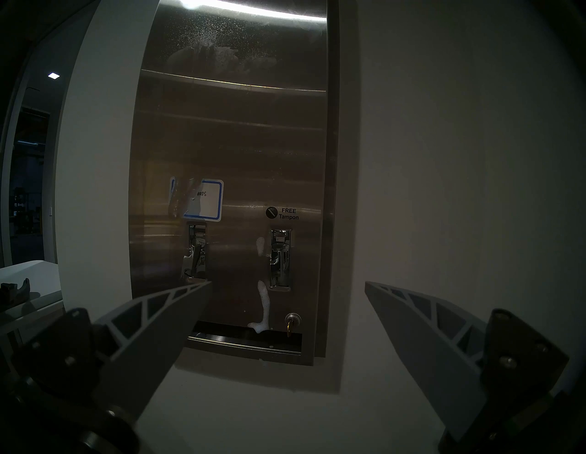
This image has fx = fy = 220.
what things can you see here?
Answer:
a metal dispenser panel with a blue-bordered label on it, pale walls, a dark doorway area on the left and two grey gripper fingers.
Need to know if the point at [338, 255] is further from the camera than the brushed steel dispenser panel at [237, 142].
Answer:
yes
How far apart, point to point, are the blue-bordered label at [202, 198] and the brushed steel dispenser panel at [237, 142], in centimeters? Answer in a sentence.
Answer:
That's roughly 9.4cm.
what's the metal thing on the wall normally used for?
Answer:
dispensing small items
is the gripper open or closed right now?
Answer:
it's open
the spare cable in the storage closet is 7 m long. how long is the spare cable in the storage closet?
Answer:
the spare cable is 7 m long.
